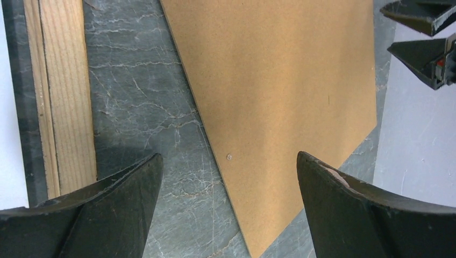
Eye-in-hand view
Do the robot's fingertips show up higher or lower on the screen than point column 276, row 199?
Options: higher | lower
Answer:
higher
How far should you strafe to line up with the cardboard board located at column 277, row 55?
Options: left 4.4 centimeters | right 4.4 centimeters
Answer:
right 4.4 centimeters
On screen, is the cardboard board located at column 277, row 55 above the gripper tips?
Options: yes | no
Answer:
yes
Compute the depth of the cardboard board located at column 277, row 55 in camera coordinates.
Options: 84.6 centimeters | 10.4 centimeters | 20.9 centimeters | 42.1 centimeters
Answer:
20.9 centimeters
